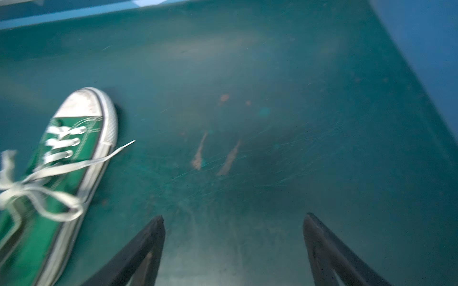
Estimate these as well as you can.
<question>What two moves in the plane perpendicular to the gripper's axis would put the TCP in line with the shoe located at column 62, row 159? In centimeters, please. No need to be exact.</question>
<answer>left 22 and down 4</answer>
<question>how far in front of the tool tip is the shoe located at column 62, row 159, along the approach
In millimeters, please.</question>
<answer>116</answer>
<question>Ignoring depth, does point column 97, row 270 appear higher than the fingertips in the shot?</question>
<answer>no</answer>
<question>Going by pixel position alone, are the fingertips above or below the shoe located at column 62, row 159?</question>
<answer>below</answer>
